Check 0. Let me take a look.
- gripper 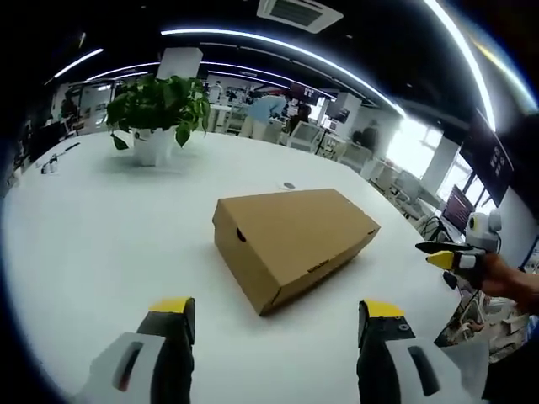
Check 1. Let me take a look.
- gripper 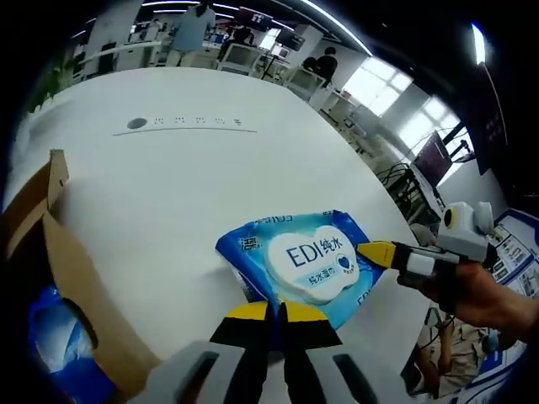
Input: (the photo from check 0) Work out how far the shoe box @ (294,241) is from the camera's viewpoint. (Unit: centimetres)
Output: Depth: 22.3 centimeters.
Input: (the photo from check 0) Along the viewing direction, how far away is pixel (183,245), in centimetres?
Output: 27.1 centimeters from the camera.
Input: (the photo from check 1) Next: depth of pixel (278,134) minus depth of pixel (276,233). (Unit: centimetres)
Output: My estimate is 23.8 centimeters.
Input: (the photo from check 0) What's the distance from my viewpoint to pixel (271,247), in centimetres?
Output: Roughly 20.3 centimeters.
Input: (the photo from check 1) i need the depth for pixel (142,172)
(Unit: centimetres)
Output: I'd estimate 17.7 centimeters.
